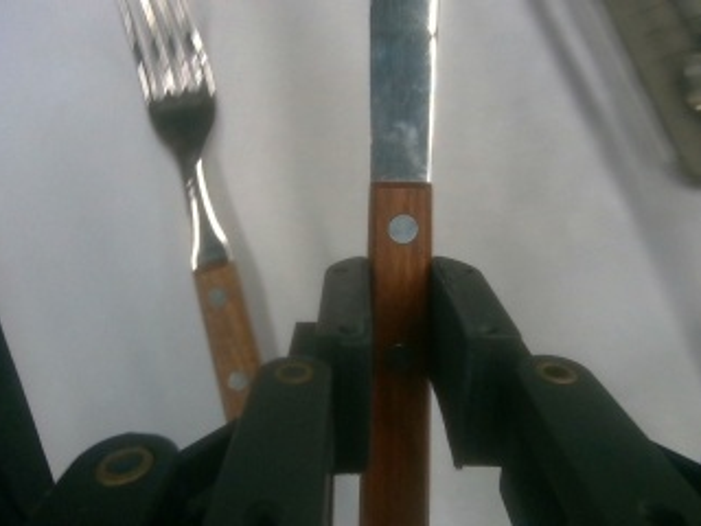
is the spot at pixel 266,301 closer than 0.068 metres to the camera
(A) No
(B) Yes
A
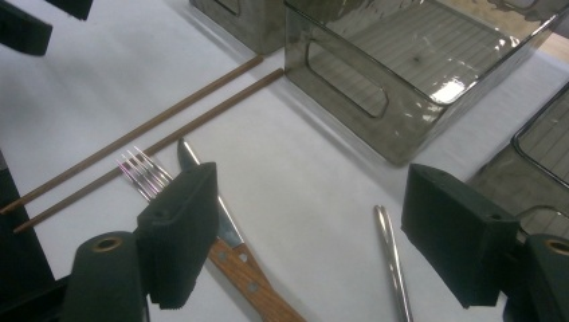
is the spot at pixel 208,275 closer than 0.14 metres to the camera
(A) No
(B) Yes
A
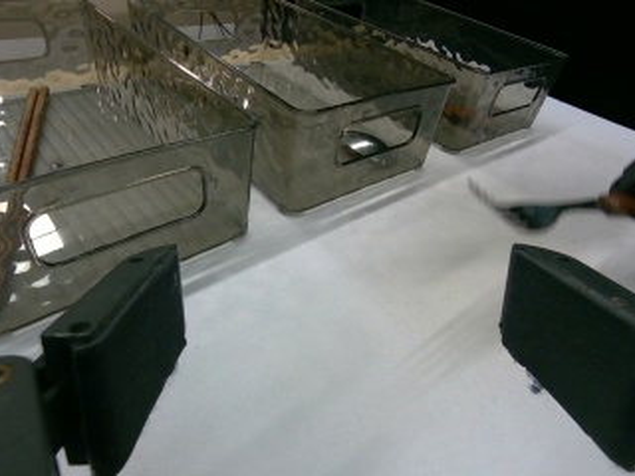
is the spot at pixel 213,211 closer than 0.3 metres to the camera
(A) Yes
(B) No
A
